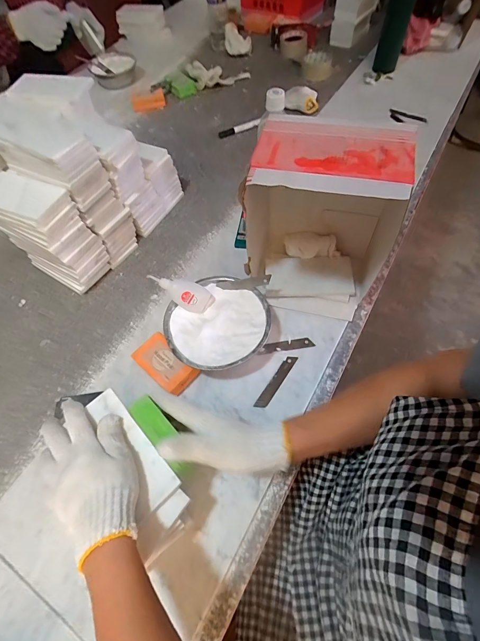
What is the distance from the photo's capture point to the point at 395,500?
22.3 centimetres

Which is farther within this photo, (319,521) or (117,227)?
(117,227)

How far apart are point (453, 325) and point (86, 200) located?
4.956ft

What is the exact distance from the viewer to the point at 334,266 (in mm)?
570

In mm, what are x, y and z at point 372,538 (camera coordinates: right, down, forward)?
(92, 151, 225)

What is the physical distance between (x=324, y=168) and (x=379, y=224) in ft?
0.722

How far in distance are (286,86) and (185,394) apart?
3.253ft

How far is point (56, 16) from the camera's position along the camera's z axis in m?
0.971

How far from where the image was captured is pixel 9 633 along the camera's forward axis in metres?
0.370

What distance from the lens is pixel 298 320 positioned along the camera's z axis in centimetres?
54.6

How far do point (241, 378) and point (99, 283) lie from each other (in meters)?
0.352

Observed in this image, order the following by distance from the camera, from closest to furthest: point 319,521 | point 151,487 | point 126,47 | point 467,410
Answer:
point 467,410
point 151,487
point 319,521
point 126,47

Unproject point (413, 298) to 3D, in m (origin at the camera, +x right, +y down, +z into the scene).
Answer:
(0.780, -0.101, 1.453)

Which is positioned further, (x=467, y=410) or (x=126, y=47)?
(x=126, y=47)

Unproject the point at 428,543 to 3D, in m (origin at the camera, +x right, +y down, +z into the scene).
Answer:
(0.114, 0.134, 0.195)

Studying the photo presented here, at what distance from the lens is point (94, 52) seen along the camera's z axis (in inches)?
42.81

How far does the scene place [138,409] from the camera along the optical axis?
37.5 centimetres

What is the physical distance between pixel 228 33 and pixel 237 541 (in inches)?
56.93

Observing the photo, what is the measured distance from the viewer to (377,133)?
1.275ft

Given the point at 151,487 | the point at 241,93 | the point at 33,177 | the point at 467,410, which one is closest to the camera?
the point at 467,410

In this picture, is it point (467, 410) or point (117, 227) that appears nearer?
point (467, 410)

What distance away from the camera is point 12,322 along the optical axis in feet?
1.966

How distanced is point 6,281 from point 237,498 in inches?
24.25
